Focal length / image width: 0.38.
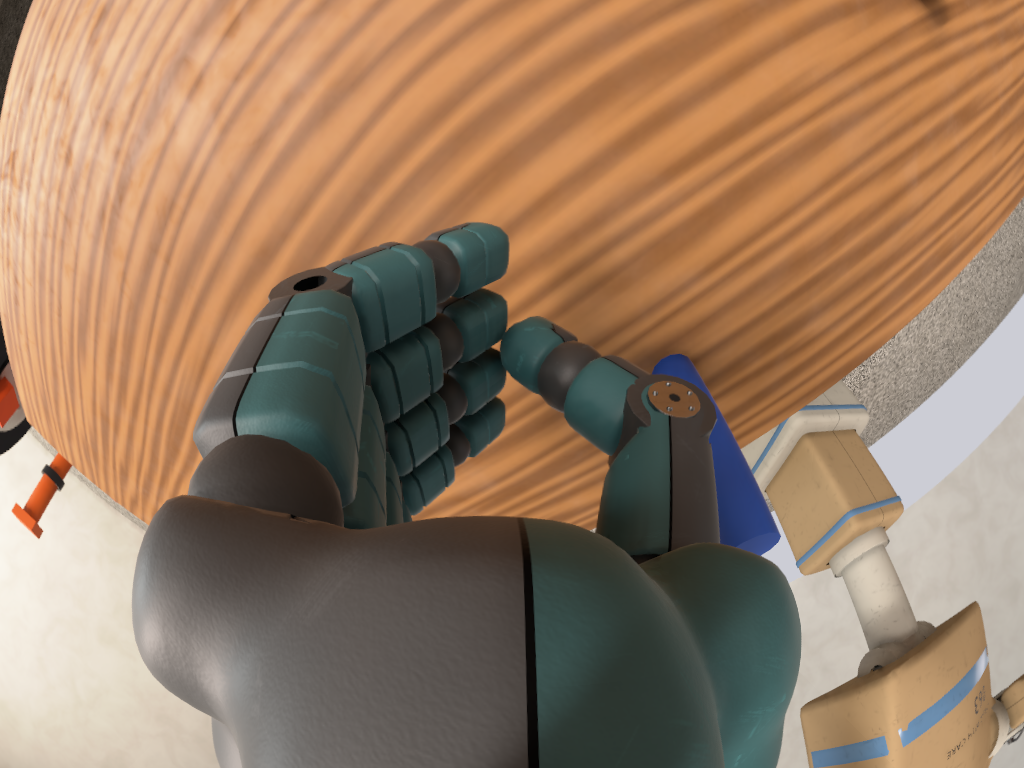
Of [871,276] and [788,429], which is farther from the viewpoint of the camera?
[788,429]

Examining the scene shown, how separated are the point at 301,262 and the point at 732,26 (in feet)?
0.919

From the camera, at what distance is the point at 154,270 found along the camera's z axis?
0.192 m

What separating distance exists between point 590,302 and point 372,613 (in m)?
0.218

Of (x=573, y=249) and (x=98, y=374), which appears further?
(x=98, y=374)

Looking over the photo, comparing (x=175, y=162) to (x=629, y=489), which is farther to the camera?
(x=175, y=162)

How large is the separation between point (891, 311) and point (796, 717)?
4.991 m

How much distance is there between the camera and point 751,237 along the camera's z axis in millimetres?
193

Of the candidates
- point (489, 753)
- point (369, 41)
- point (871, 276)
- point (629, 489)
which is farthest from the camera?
point (871, 276)

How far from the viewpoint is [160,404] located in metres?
0.275

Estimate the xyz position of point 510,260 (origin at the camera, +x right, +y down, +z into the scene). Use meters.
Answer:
(-0.001, -0.069, 0.208)

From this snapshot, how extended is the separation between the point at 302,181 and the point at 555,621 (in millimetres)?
229

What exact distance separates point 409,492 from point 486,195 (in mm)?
149

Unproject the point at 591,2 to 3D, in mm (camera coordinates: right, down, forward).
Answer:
(38, -181, 117)

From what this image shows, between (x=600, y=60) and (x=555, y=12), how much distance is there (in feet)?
0.109

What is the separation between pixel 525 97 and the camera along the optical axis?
0.152 m

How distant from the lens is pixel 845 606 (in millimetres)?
2640

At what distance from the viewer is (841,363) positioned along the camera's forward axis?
25.3cm

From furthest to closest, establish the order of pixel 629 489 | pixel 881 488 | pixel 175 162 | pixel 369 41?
pixel 881 488
pixel 175 162
pixel 369 41
pixel 629 489

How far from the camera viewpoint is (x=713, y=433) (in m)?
0.190

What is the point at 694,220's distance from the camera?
0.190 metres

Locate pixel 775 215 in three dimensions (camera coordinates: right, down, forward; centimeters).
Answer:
(16.1, -10.3, 18.2)

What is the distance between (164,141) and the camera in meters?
0.137
